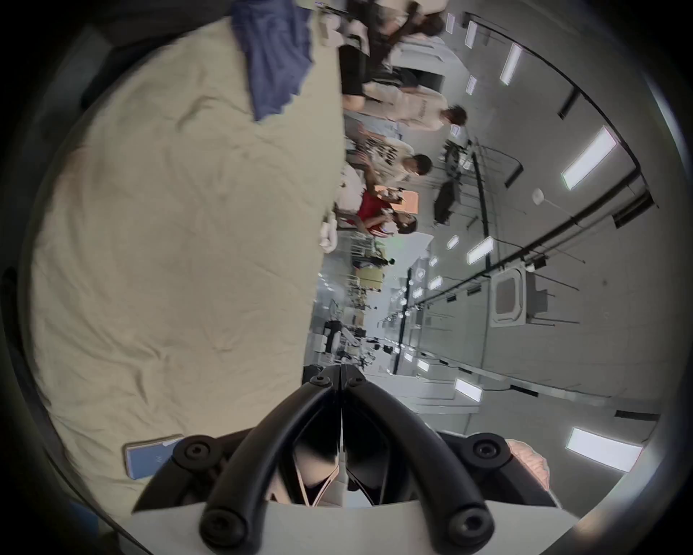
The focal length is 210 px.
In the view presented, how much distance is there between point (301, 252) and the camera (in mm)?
734

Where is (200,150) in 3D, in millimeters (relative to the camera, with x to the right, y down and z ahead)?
(-207, -180, 204)

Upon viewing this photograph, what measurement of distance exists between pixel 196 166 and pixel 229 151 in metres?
0.075

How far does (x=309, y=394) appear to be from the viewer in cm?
7.6

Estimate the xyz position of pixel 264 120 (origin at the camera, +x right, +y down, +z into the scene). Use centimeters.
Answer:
(-16.4, -31.4, 31.0)

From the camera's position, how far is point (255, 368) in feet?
1.689

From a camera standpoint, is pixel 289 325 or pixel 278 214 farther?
pixel 289 325

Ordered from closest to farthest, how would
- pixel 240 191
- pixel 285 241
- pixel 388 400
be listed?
pixel 388 400
pixel 240 191
pixel 285 241

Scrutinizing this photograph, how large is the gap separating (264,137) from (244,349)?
48.4 cm

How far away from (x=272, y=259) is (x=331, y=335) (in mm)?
3745

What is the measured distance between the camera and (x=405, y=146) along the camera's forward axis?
1778mm

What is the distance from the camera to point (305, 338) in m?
1.039

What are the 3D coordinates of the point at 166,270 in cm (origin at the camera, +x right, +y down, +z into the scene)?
(-24.4, -1.1, 20.7)

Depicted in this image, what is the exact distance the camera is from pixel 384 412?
65 mm

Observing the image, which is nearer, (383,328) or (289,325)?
(289,325)

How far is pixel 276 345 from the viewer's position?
2.138 ft

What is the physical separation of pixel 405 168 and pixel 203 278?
212.7cm

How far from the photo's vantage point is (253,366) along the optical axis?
0.504 meters

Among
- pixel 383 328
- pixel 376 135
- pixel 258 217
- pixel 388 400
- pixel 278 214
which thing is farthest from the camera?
pixel 383 328

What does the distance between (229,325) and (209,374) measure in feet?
0.371

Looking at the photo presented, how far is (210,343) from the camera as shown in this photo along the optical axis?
322 millimetres

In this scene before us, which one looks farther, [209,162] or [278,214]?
[278,214]

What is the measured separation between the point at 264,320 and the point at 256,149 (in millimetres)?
431
